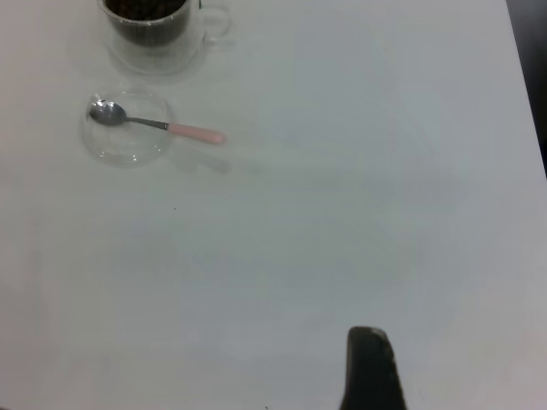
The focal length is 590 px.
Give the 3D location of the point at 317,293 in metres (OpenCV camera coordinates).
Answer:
(0.036, 0.073, 0.486)

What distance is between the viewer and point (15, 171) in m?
0.53

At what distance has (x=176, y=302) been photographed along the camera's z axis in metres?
0.48

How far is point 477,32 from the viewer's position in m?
0.64

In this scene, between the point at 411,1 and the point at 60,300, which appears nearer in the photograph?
the point at 60,300

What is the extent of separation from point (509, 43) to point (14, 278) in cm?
53.6

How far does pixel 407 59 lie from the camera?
0.62 meters

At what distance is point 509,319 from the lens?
48.4 centimetres

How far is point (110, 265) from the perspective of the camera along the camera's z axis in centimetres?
49.0

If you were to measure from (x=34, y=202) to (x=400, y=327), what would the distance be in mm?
328

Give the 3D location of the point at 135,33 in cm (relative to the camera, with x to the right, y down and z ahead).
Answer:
(-12.6, -15.7, 54.3)

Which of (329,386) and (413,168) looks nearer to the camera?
(329,386)

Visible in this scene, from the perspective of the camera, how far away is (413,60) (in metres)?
0.62

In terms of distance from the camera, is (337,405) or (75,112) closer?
(337,405)

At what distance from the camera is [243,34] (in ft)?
2.04

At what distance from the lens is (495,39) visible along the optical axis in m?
0.64

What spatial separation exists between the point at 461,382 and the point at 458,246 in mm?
116

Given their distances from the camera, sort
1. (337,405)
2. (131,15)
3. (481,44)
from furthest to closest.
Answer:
1. (481,44)
2. (131,15)
3. (337,405)

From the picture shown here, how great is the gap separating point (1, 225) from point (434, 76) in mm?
434

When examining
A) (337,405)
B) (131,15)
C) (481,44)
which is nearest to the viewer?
(337,405)

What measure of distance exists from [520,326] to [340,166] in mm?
202

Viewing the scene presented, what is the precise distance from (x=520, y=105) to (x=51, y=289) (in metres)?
0.47

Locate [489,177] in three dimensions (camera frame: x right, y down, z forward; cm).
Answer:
(19.9, -2.6, 55.0)
